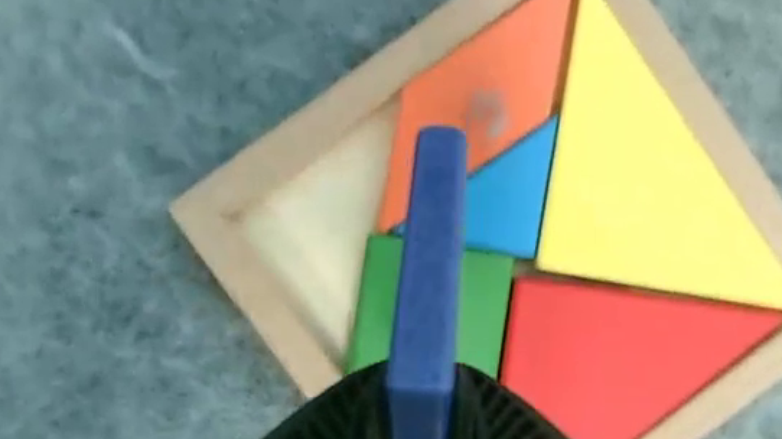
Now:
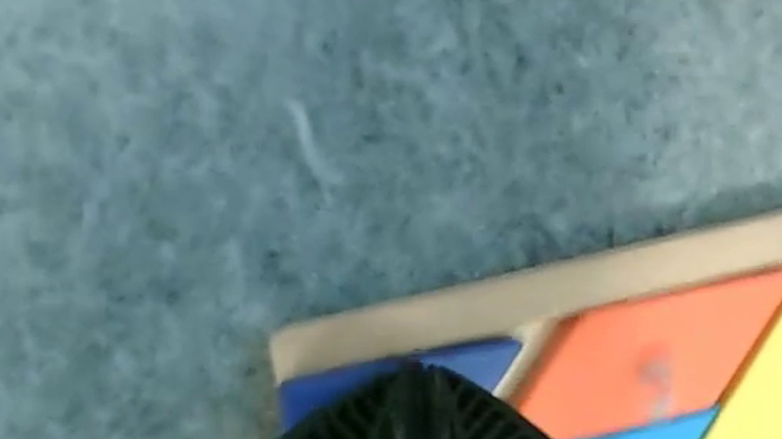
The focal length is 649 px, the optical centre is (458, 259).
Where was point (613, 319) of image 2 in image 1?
[430, 82]
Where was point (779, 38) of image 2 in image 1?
out of view
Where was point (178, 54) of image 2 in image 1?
[20, 31]
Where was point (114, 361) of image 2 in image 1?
[73, 277]
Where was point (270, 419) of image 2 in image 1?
[206, 278]
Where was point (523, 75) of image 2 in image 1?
out of view
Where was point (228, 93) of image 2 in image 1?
[66, 43]
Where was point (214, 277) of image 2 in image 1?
[116, 186]
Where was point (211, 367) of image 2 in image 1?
[145, 256]
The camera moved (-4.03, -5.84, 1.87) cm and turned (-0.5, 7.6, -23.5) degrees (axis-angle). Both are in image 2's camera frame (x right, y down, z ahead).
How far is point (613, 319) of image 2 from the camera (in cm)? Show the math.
Match in image 1: (430, 82)
Lens distortion: small
Without the rotation = (430, 82) rotated by (0.5, -7.6, 23.5) degrees = (420, 61)
Parallax in y = 61 - 319 = -258 px
Pixels from centre = 61 - 259 = -198 px
Depth = (focal length · move down - pixels from centre · move ahead) / parallax = (649 · (-5.84) - (-198) · 1.87) / (-258) = (-3790.16 - (-370.26)) / (-258) = -3419.9 / (-258) = 13.3 cm
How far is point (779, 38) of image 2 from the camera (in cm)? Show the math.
Match in image 1: out of view, so can't triangulate
Depth ≈ 14.2 cm
